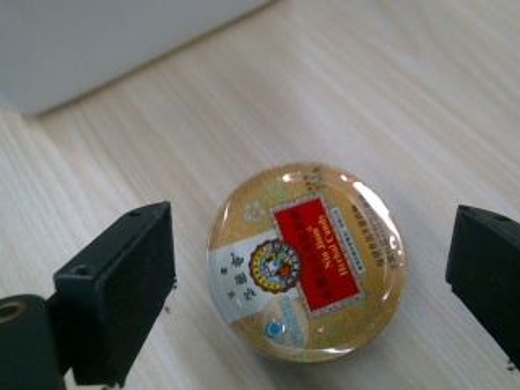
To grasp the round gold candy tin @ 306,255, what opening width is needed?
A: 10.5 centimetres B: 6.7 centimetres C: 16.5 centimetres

B

